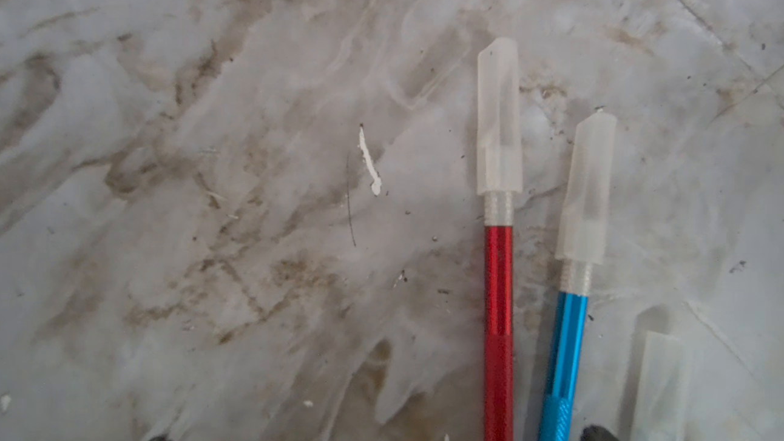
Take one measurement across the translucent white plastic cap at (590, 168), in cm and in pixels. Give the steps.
Actual size ≈ 4.1 cm
Edge pixels: (578, 261), (598, 112)
Size in the image = √((598 - 578)² + (261 - 112)²) = 150 px
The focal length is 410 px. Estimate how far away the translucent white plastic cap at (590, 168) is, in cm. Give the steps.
Depth = focal length · actual size / size in the image = 410 · 4.1 / 150 = 11.2 cm
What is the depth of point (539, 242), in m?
0.122
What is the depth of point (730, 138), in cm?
13.1
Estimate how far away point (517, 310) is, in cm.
12.0
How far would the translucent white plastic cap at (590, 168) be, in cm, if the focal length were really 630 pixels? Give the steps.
Depth = focal length · actual size / size in the image = 630 · 4.1 / 150 = 17.2 cm
